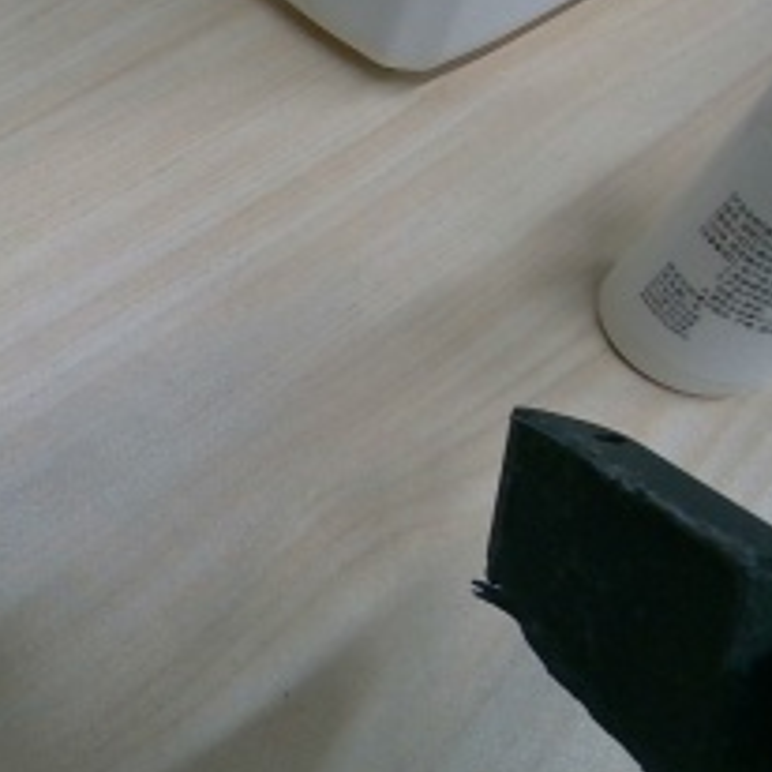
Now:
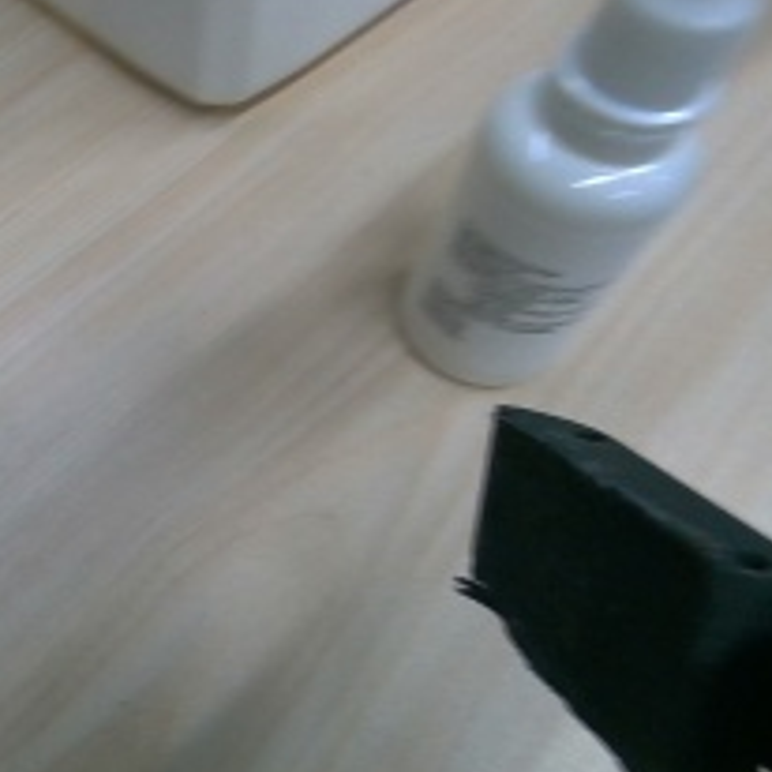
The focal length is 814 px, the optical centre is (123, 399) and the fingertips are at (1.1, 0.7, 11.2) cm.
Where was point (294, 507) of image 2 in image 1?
[474, 502]
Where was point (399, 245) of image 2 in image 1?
[598, 235]
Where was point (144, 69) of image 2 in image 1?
[323, 26]
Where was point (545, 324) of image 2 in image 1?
out of view
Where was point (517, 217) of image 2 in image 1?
out of view
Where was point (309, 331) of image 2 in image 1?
[497, 315]
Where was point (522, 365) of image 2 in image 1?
[754, 374]
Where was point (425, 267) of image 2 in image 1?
[644, 256]
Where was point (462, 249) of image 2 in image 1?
[721, 227]
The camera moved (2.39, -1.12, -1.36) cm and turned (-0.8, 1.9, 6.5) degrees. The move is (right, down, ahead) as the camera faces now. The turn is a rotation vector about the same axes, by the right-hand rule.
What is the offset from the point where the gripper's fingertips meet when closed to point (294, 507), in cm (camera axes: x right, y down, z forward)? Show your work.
Match in image 1: (474, 502)
Lens distortion: small
Corrected for the turn = (474, 502) rotated by (0.8, -1.9, -6.5) degrees = (451, 451)
Parallax in x = 451 - 294 = 157 px
Pixels from centre = 451 - 123 = 328 px
Depth = (focal length · move right - pixels from centre · move ahead) / parallax = (814 · 2.39 - 328 · (-1.36)) / 157 = (1945.46 - (-446.08)) / 157 = 2391.54 / 157 = 15.2 cm
Right of the camera = (x - centre x) · depth / focal length = (294 - 123) · 15.2 / 814 = 3.2 cm
Down from the camera = (y - centre y) · depth / focal length = (507 - 399) · 15.2 / 814 = 2.0 cm
Offset = (right, down, depth) - fingertips = (3.2, 2.0, 15.2) - (1.1, 0.7, 11.2) = (2.1, 1.3, 4.0) cm
Between the fingers? no
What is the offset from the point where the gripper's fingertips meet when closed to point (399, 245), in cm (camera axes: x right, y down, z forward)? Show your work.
Match in image 1: (598, 235)
Lens distortion: small
Corrected for the turn = (598, 235) rotated by (0.8, -1.9, -6.5) degrees = (542, 176)
Parallax in x = 542 - 399 = 143 px
Pixels from centre = 542 - 123 = 419 px
Depth = (focal length · move right - pixels from centre · move ahead) / parallax = (814 · 2.39 - 419 · (-1.36)) / 143 = (1945.46 - (-569.84)) / 143 = 2515.3 / 143 = 17.6 cm
Right of the camera = (x - centre x) · depth / focal length = (399 - 123) · 17.6 / 814 = 6.0 cm
Down from the camera = (y - centre y) · depth / focal length = (245 - 399) · 17.6 / 814 = -3.3 cm
Offset = (right, down, depth) - fingertips = (6.0, -3.3, 17.6) - (1.1, 0.7, 11.2) = (4.9, -4.0, 6.4) cm
Between the fingers? no
